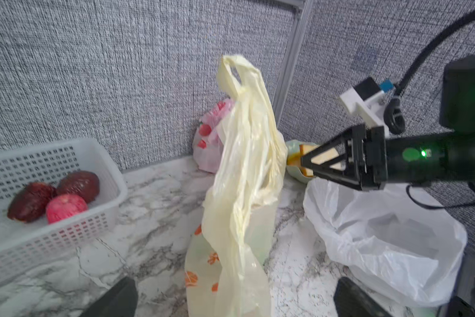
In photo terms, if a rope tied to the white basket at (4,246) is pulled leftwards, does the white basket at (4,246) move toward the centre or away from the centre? away from the centre
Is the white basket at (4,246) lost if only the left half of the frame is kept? no
